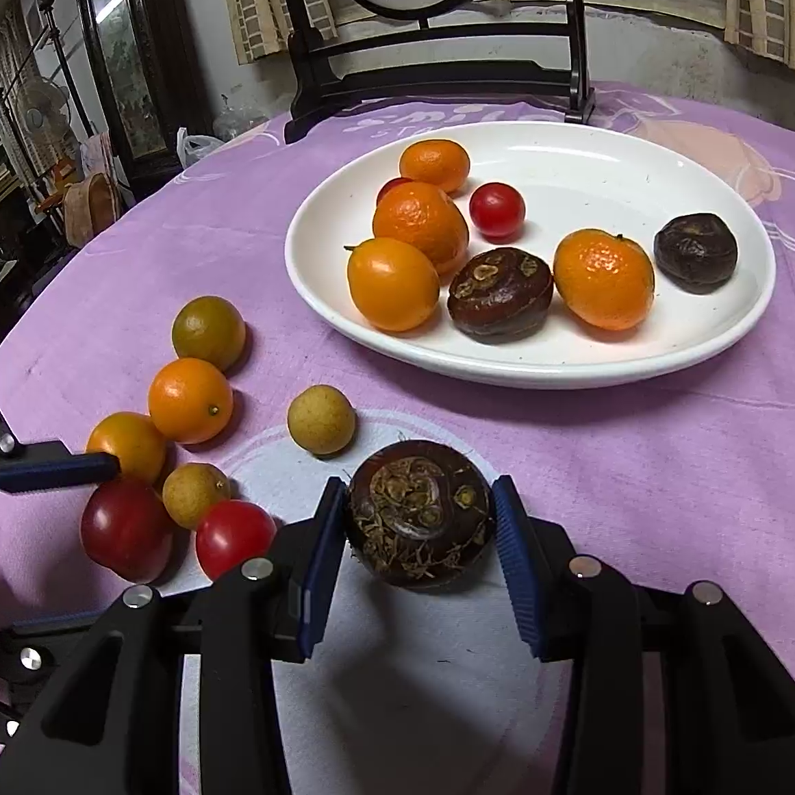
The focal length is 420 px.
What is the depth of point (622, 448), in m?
0.134
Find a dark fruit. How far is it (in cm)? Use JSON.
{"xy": [422, 516], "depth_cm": 10.3}
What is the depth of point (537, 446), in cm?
14.0
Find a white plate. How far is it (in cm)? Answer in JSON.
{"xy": [578, 177], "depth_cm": 24.9}
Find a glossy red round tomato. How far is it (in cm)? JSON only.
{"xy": [236, 532], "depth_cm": 11.4}
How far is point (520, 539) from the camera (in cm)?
8.9
